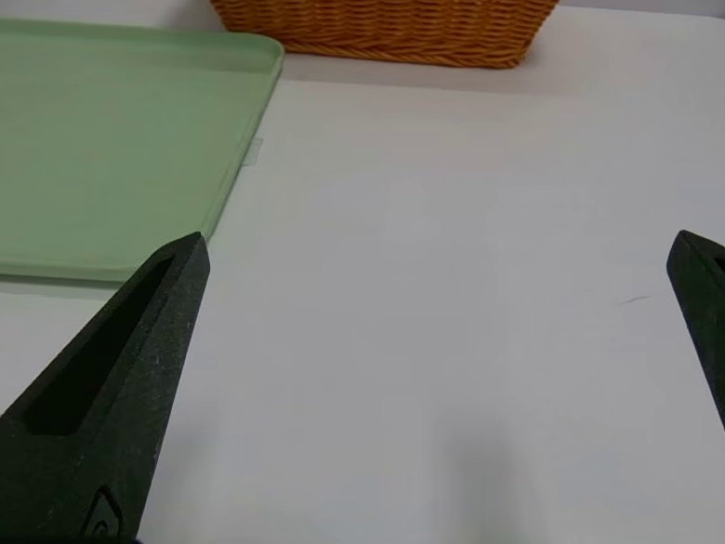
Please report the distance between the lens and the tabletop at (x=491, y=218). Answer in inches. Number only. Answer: 12.3
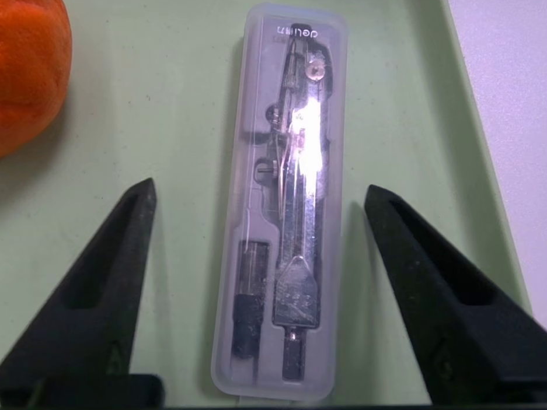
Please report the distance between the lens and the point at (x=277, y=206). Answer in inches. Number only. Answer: 4.7
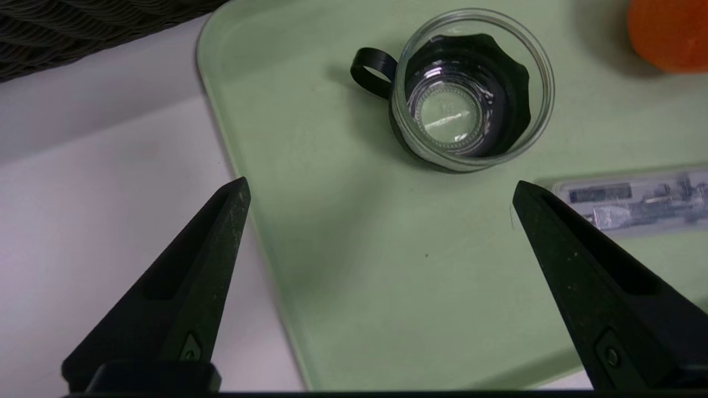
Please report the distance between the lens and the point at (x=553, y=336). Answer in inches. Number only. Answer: 8.2
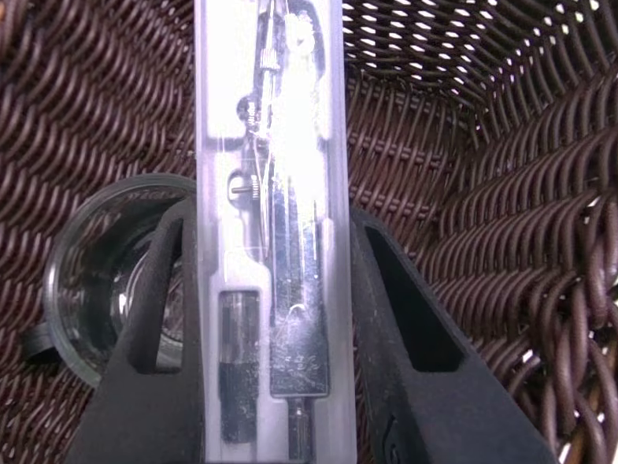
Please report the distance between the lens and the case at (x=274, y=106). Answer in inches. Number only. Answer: 6.0
